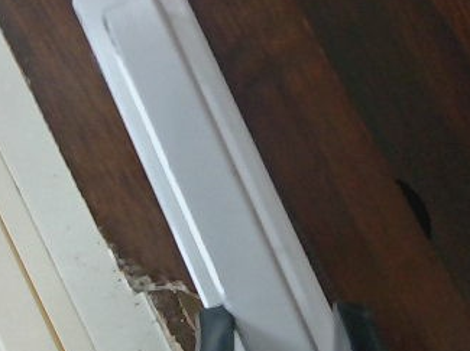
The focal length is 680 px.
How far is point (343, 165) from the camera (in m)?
0.19
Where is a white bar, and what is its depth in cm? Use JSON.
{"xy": [242, 250], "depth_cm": 15.2}
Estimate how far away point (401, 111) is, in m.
0.27
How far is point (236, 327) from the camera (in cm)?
15.1
